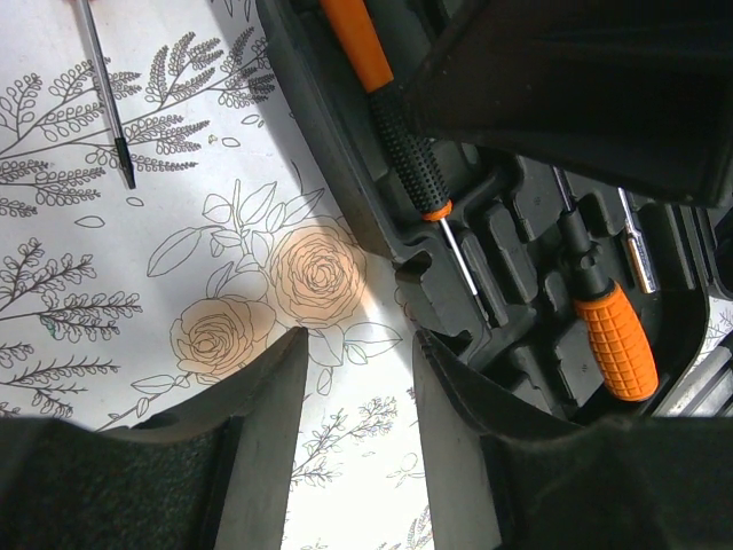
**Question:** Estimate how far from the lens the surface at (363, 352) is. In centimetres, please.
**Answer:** 17.4 cm

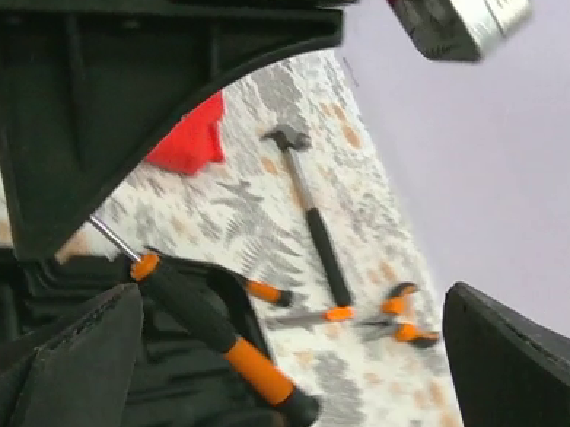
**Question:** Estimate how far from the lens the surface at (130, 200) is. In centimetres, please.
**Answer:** 42.0 cm

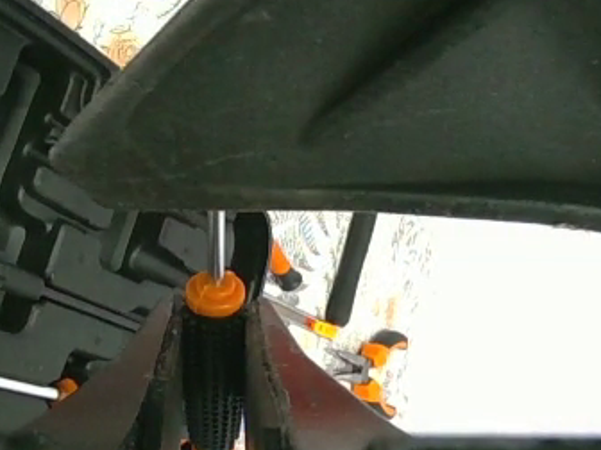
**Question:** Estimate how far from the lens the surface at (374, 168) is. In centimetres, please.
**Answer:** 10.2 cm

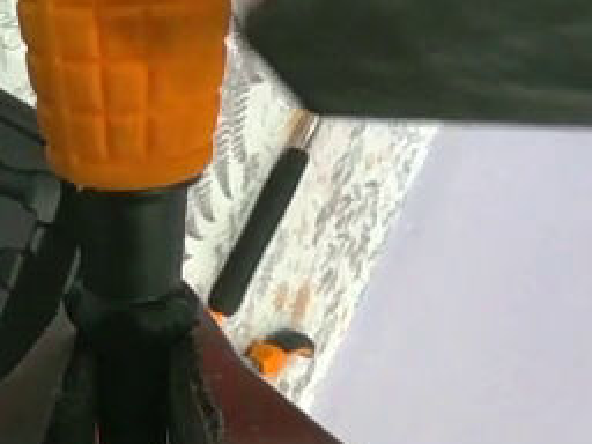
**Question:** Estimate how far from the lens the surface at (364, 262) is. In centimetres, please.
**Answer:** 74.1 cm

